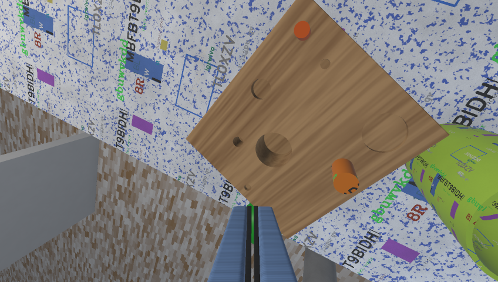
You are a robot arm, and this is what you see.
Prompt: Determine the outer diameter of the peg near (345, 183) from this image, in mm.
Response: about 17 mm

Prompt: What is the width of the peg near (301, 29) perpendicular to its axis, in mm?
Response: about 11 mm

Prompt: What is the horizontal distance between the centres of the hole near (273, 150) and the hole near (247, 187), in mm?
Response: about 48 mm

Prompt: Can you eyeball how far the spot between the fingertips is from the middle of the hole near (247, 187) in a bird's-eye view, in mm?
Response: about 63 mm

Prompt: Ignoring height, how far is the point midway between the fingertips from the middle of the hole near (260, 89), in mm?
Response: about 49 mm

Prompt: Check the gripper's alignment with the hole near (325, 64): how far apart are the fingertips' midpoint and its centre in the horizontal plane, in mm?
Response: about 68 mm

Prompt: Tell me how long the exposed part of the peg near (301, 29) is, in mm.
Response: about 14 mm

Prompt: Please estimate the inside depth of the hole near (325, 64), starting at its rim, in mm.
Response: about 5 mm

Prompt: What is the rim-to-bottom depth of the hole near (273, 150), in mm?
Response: about 35 mm

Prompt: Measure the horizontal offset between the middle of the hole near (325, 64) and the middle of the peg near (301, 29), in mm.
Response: about 28 mm

